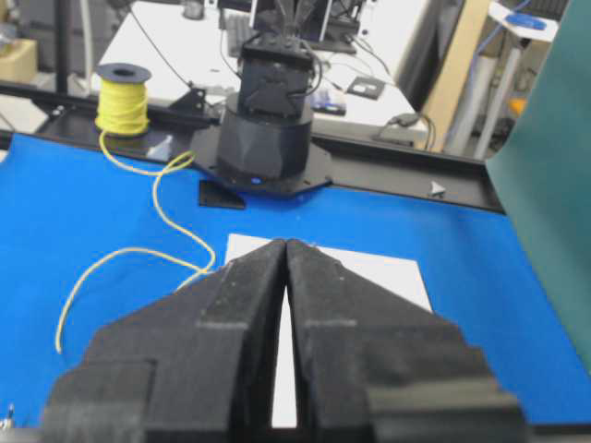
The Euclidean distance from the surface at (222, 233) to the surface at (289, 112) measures 160 millimeters.
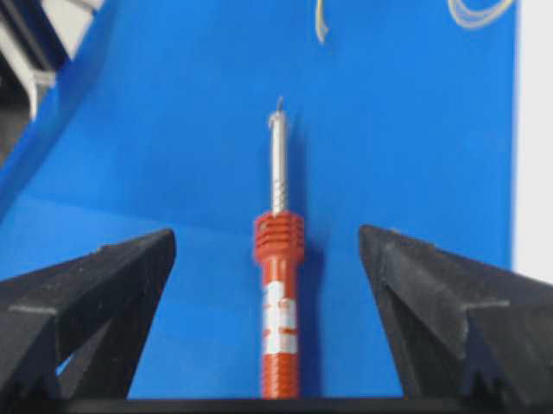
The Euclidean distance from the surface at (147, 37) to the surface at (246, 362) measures 250 millimeters.
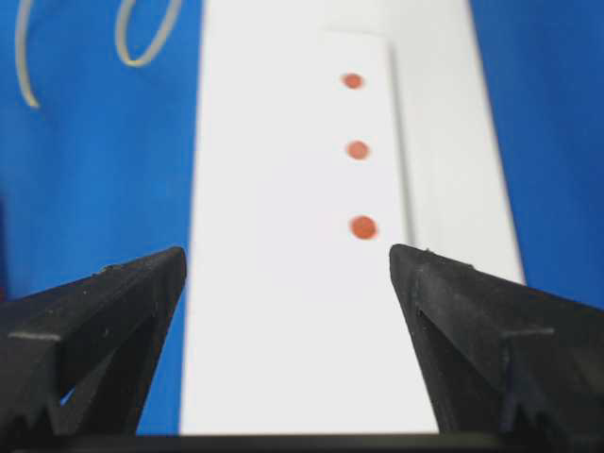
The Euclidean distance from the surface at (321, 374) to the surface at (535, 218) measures 188 millimeters.
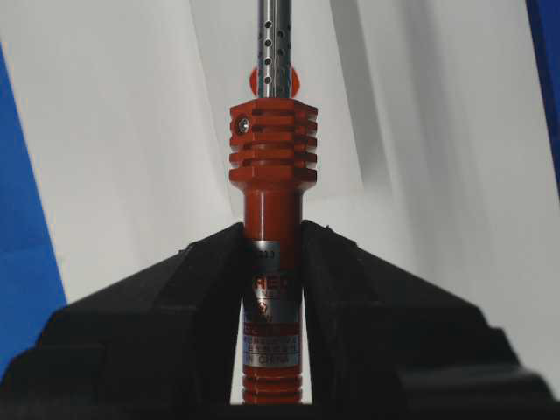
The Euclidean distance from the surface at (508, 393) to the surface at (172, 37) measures 214 millimeters.
